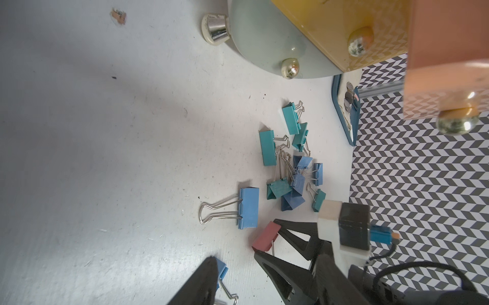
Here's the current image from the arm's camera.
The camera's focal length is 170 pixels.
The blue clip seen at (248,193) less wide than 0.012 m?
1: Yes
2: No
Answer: 2: No
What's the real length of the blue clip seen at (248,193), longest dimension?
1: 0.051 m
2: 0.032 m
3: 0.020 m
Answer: 1: 0.051 m
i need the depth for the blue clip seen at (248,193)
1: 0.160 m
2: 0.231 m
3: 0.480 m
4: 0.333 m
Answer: 2: 0.231 m
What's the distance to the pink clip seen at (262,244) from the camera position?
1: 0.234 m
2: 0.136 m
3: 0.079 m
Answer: 1: 0.234 m
